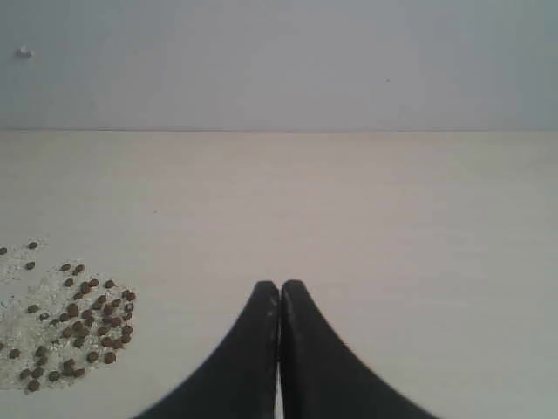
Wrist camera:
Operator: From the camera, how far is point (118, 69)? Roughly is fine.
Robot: It's 0.65 meters away.
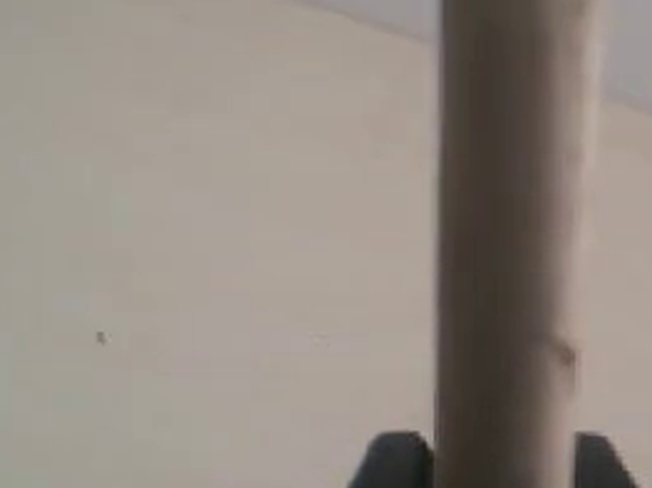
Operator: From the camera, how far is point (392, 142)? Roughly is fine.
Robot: It's 0.45 meters away.
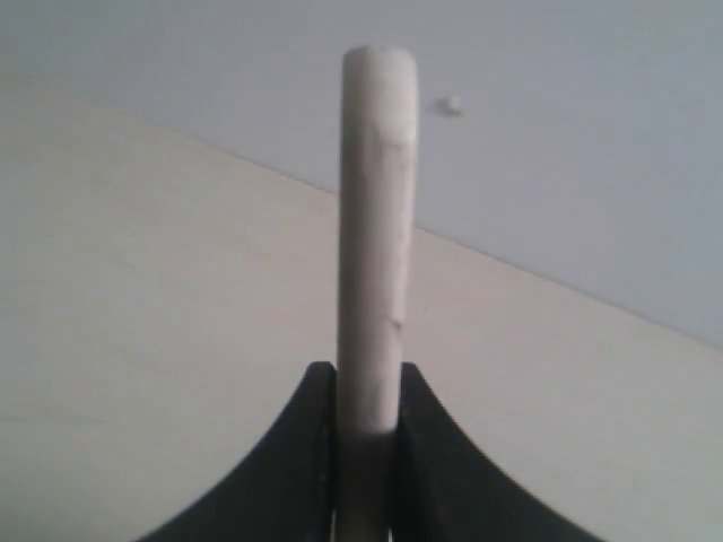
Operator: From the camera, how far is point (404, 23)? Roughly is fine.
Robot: It's 0.47 meters away.
